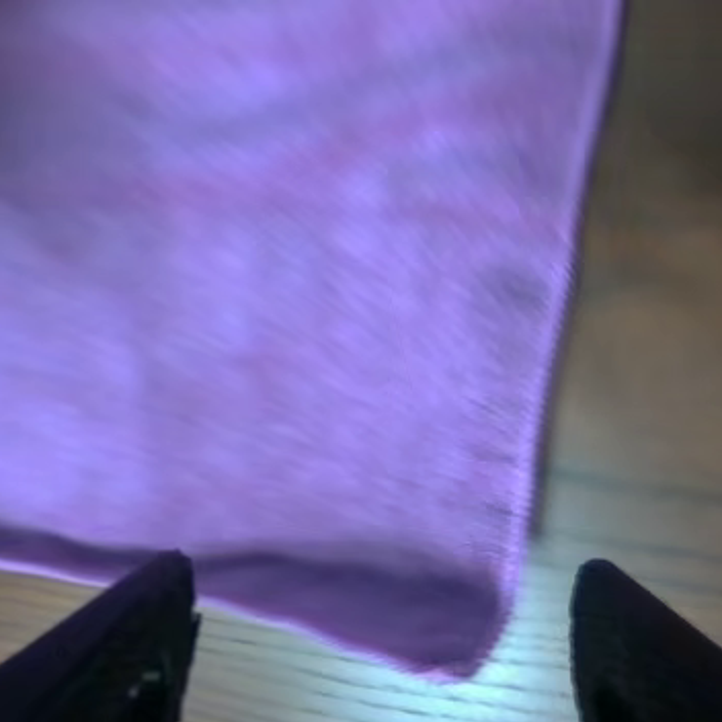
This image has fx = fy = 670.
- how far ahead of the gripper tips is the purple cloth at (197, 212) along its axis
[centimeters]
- 15.2 cm
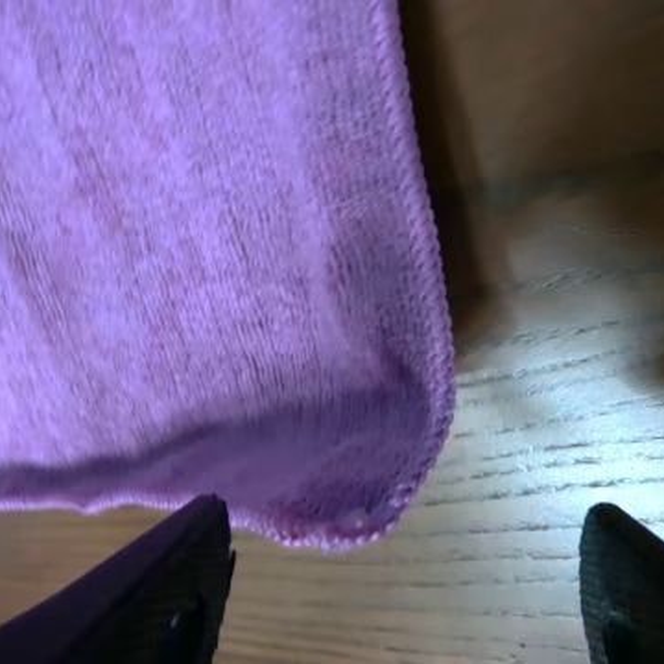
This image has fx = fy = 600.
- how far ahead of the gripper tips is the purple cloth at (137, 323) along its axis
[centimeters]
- 7.2 cm
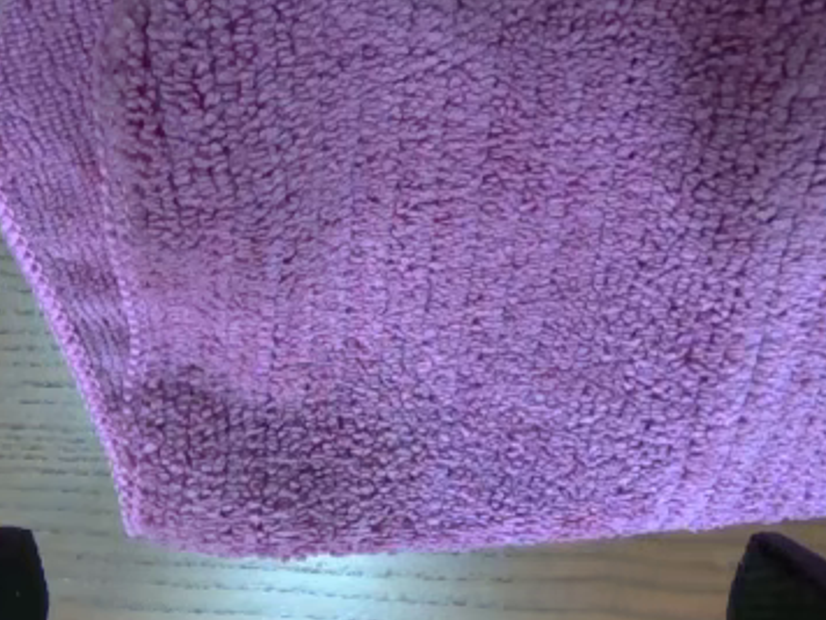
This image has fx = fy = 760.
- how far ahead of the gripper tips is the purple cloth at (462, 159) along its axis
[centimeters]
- 5.1 cm
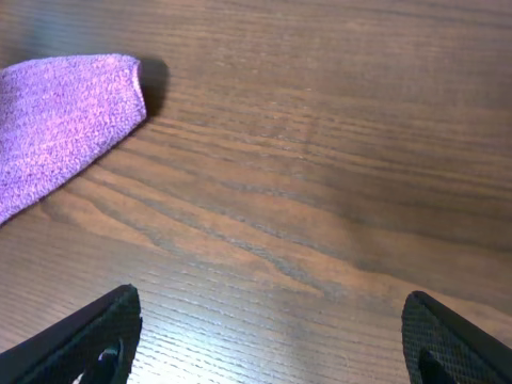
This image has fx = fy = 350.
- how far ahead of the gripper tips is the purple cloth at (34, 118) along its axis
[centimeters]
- 17.3 cm
